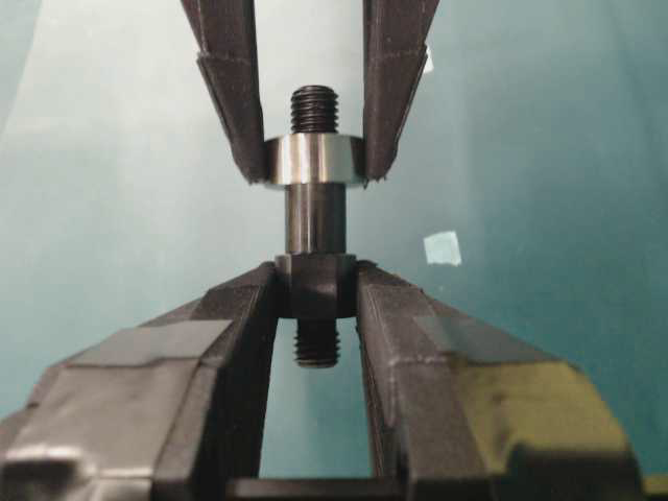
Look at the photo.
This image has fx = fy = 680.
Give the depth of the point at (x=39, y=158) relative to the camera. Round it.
roughly 28 cm
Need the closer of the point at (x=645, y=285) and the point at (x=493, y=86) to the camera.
the point at (x=645, y=285)
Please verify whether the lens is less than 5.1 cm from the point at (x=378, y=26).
nope
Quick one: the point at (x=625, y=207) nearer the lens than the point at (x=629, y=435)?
nope
